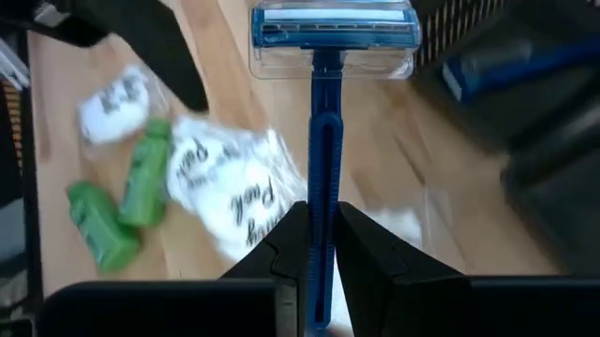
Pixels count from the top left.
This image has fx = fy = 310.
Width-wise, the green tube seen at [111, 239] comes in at 3 cm.
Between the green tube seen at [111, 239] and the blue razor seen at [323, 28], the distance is 27 cm.
